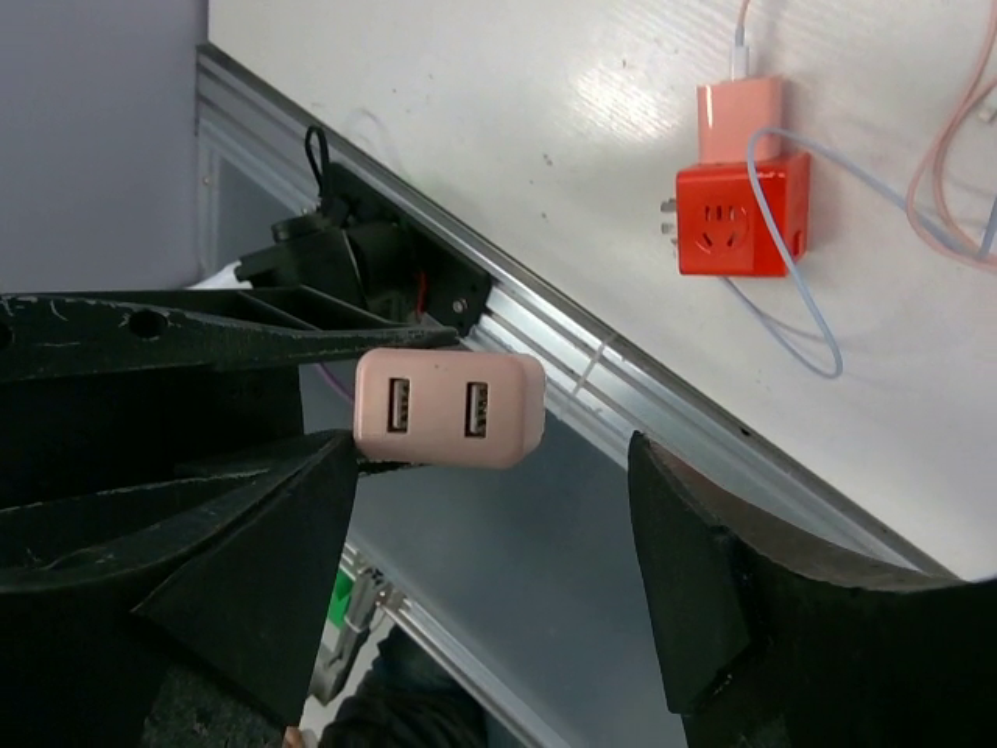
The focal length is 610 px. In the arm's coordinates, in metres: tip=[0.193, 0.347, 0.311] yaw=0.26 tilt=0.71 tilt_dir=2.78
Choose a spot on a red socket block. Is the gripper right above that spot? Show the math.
Red socket block: pixel (725, 240)
Spot straight below the gripper: (489, 446)
Offset right in the image ≈ -0.020 m (measured parallel to the ground, though from here the point appears right of the landing spot)
Offset up in the image ≈ -0.009 m (measured parallel to the ground, though from here the point appears above the landing spot)
Image right, in the arm's axes = (cos(yaw), sin(yaw)) = (cos(0.26), sin(0.26)) = (0.966, 0.257)
Image up, in the arm's axes = (-sin(yaw), cos(yaw)) = (-0.257, 0.966)
Move = offset right · image right + offset up · image up = -0.020 · (0.966, 0.257) + (-0.009) · (-0.257, 0.966) = (-0.017, -0.014) m
Goal = tip + move = (0.193, 0.347) + (-0.017, -0.014) = (0.176, 0.333) m
Length of the move = √((-0.017)² + (-0.014)²) = 0.022 m
Lined up (within 0.02 m)? 0.022 ≥ 0.02, so no
